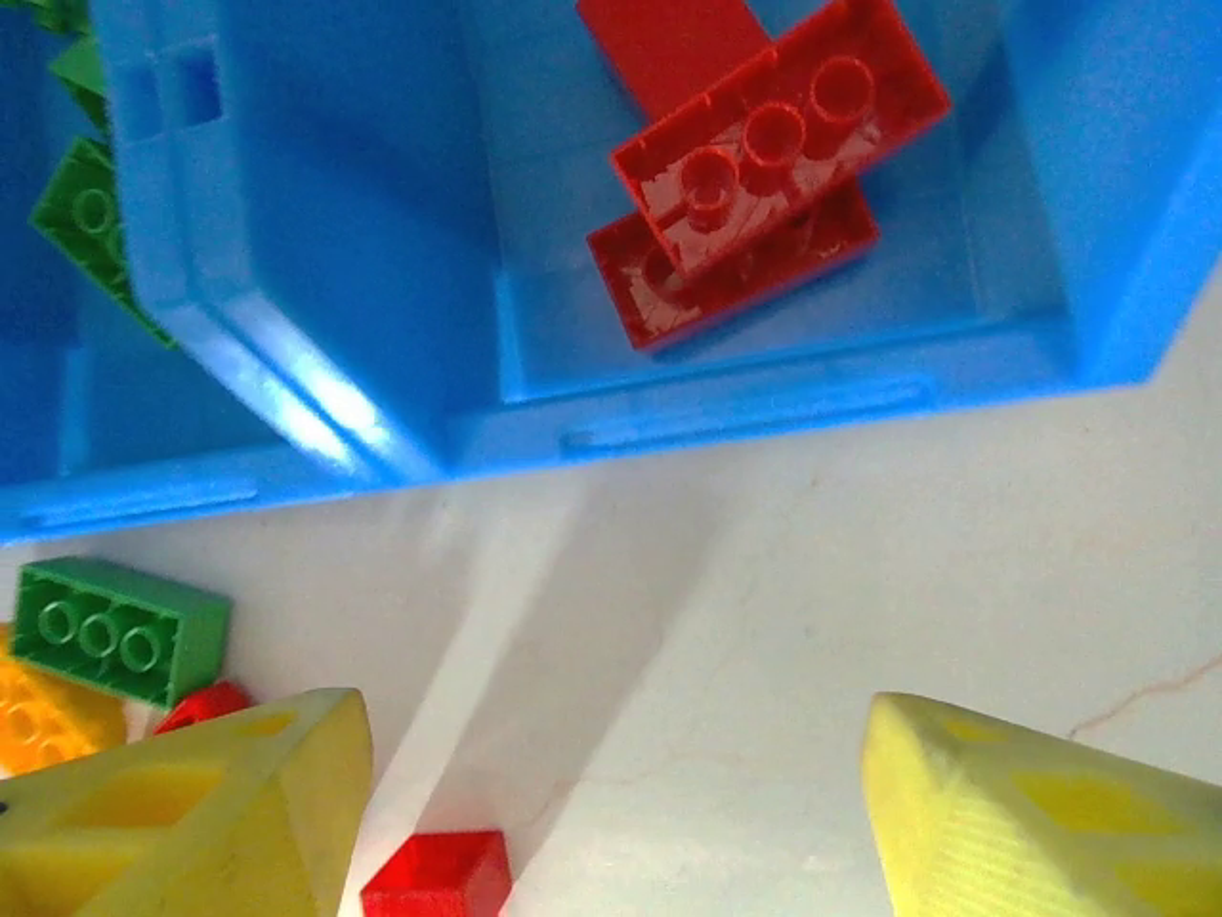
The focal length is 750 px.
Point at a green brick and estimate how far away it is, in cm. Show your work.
Pixel: (125, 631)
Endpoints: (101, 688), (136, 571)
Span in pixels = sqrt((136 - 101)^2 + (688 - 571)^2) = 122 px
Physical span ≈ 3.7 cm
Distance = focal length * physical span / span in pixels = 750 * 3.7 / 122 = 22.7 cm
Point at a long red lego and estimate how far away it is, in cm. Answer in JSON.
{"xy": [659, 306], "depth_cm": 19.1}
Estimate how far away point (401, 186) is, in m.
0.17
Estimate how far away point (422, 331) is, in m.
0.17
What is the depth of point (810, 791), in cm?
20.8
